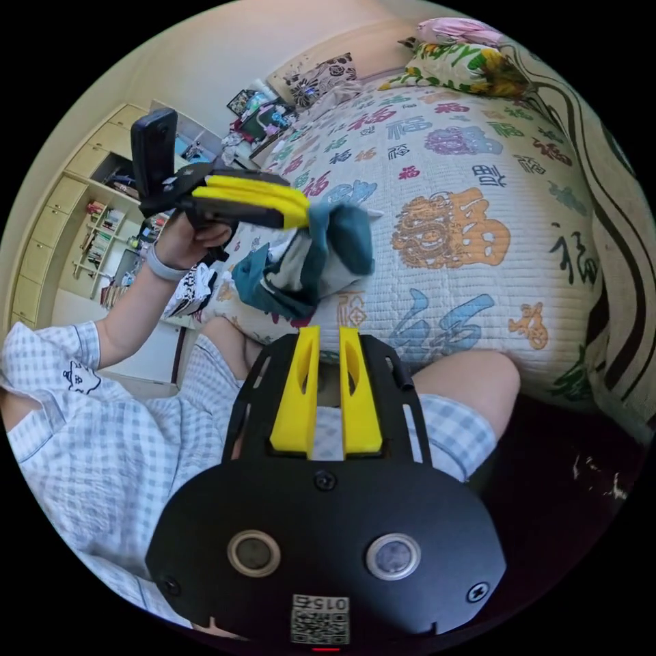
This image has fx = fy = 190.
Of the point at (381, 439) and the point at (294, 309), nearest the camera position is the point at (381, 439).
The distance between the lens and the point at (386, 234) is 33 cm.
Of the point at (407, 260) and the point at (331, 309), the one with the larger depth is the point at (331, 309).
In the real scene, the point at (407, 260) and the point at (242, 355) are separated by 52 cm, point to point.
In this image, the depth of the point at (242, 355) is roughly 57 cm.
The distance between the lens and the point at (476, 292) is 22 cm.
